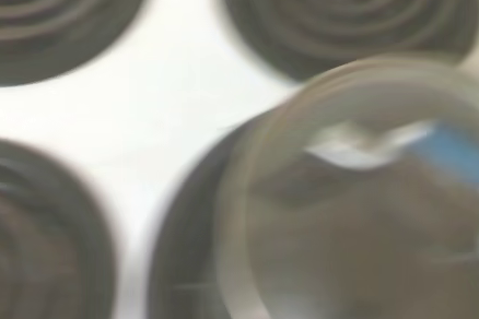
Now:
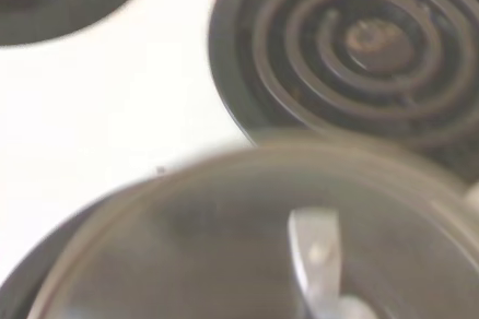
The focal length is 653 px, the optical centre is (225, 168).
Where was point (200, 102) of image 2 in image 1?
[231, 67]
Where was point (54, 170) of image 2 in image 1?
[142, 157]
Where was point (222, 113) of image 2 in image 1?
[251, 70]
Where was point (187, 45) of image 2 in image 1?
[203, 26]
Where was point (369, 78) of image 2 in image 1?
[354, 5]
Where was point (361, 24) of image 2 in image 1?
out of view
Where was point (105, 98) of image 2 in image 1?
[157, 89]
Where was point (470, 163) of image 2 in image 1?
[453, 45]
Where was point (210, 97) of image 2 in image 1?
[237, 61]
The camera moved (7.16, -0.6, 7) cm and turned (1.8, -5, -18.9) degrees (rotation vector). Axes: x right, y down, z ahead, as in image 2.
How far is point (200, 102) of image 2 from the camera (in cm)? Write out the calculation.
In image 1: (231, 67)
Lens distortion: small
Corrected for the turn = (231, 67) rotated by (-1.8, 5, 18.9) degrees = (316, 104)
Disparity in x = 316 − 200 = 116 px
Pixels from centre = 316 − 225 = 91 px
Depth = (focal length × move right − pixels from centre × move ahead) / disparity = (653 × 7.16 − 91 × 7) / 116 = (4675.48 − 637) / 116 = 4038.48 / 116 = 34.8 cm
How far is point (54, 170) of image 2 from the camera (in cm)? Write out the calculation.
In image 1: (142, 157)
Lens distortion: small
Corrected for the turn = (142, 157) rotated by (-1.8, 5, 18.9) degrees = (203, 160)
Disparity in x = 203 − 54 = 149 px
Pixels from centre = 203 − 225 = -22 px
Depth = (focal length × move right − pixels from centre × move ahead) / disparity = (653 × 7.16 − (-22) × 7) / 149 = (4675.48 − (-154)) / 149 = 4829.48 / 149 = 32.4 cm
